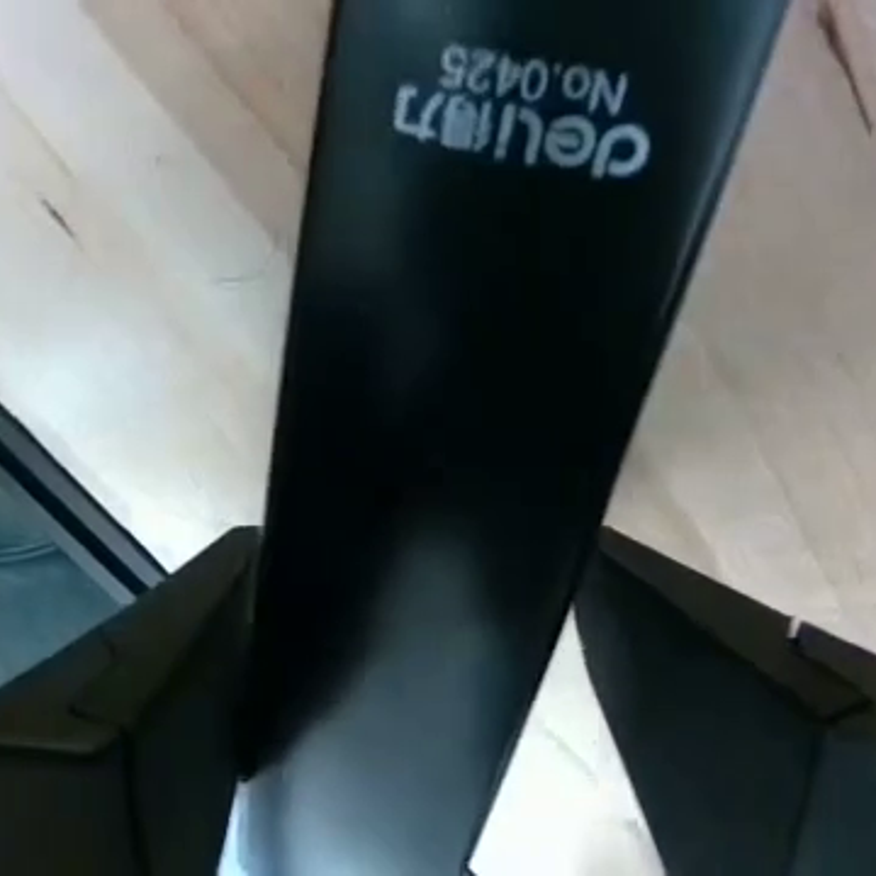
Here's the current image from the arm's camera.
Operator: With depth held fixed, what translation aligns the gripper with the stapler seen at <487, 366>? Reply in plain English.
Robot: Just 0.1 centimetres to the right and 3.7 centimetres up.
